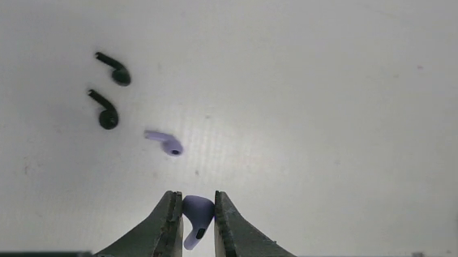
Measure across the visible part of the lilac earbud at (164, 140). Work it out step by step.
True size ~ 3.0 cm
Opposite edges: (151, 130), (181, 153)
Size in pixels = sqrt((181 - 151)**2 + (153 - 130)**2) = 38 px
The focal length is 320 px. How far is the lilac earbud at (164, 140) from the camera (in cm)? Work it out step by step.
Distance from the camera = focal length * true size / size in pixels = 320 * 3.0 / 38 = 25.3 cm
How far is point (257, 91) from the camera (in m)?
0.268
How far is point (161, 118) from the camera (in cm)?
25.5
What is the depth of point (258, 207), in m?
0.288
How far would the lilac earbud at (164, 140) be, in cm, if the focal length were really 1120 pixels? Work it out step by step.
Distance from the camera = focal length * true size / size in pixels = 1120 * 3.0 / 38 = 88.4 cm
